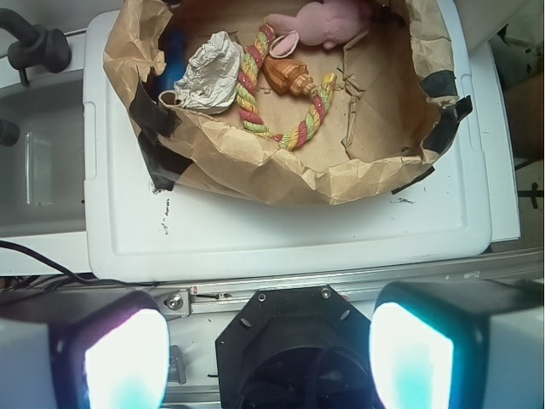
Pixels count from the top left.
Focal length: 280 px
[INFO] the point at <338, 279> depth beyond the point at <199, 63>: 2 in
[INFO] closer: the point at <342, 147> or the point at <127, 60>: the point at <127, 60>
[INFO] depth to the point at <289, 106>: 12 in
